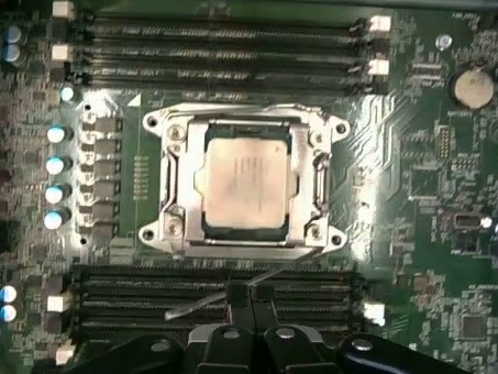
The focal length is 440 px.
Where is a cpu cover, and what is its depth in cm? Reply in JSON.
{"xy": [310, 187], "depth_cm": 21.3}
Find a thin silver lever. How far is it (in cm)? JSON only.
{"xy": [175, 314], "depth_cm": 20.7}
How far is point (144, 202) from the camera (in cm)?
21.6
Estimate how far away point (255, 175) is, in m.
0.21
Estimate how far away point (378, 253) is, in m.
0.22
